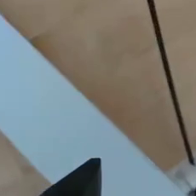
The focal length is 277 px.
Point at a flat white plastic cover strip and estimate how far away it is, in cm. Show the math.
Position in the image: (38, 128)
Edge pixels: (31, 165), (91, 104)
Apparent span = sqrt((91 - 31)^2 + (165 - 104)^2) = 86 px
Physical span: about 5.5 cm
Depth = focal length * physical span / apparent span = 277 * 5.5 / 86 = 17.7 cm
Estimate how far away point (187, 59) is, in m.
0.196
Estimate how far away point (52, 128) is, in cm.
17.7
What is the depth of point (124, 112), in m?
0.201
